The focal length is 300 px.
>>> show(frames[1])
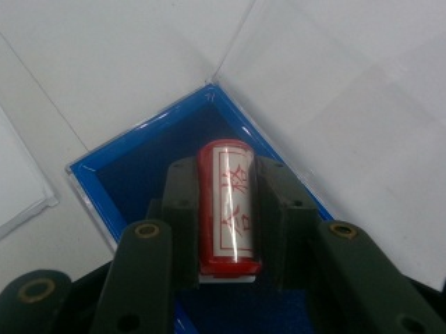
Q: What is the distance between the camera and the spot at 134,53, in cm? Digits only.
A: 17.7
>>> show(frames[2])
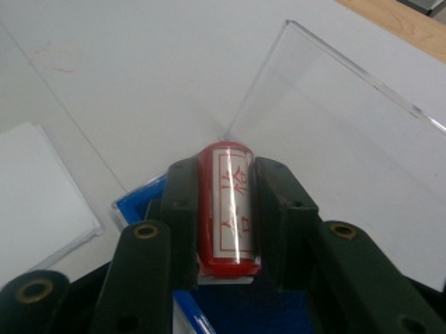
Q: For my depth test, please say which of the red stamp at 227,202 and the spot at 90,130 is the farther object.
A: spot at 90,130
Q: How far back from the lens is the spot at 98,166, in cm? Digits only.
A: 20.3
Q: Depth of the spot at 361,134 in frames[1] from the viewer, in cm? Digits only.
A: 17.4
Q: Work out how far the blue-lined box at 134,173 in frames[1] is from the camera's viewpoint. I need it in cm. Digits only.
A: 13.4
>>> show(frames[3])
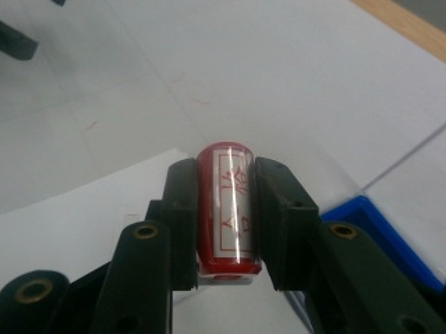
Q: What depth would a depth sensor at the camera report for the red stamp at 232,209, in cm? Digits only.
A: 9.6
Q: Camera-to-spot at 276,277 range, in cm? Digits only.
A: 8.1
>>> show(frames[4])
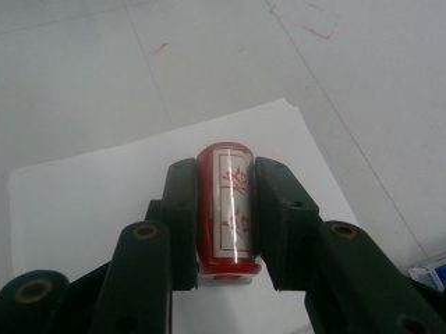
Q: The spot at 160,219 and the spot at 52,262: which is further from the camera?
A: spot at 52,262
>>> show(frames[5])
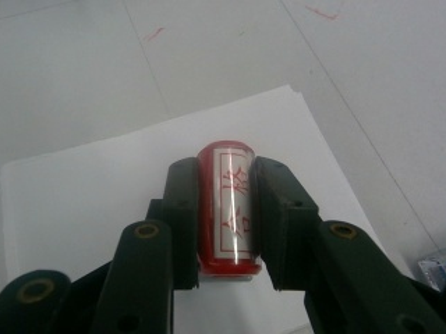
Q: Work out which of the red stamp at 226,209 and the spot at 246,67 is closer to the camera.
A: red stamp at 226,209
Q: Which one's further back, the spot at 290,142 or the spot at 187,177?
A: spot at 290,142
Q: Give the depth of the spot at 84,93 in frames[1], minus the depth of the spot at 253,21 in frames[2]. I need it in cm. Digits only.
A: -14.3
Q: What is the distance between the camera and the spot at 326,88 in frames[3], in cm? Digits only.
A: 31.7
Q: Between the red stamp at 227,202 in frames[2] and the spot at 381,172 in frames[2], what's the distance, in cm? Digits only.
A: 16.7
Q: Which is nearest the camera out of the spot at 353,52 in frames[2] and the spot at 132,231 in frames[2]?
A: spot at 132,231 in frames[2]
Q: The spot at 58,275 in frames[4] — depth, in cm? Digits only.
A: 5.9
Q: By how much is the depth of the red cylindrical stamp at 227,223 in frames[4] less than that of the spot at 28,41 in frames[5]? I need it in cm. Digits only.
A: 6.6
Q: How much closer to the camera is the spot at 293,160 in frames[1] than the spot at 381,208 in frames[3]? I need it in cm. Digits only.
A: 8.1
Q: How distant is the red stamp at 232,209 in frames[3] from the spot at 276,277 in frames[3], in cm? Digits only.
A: 2.5
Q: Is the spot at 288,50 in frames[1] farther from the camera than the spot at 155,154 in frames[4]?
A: Yes.
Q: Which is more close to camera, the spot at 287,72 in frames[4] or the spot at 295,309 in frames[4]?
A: spot at 295,309 in frames[4]
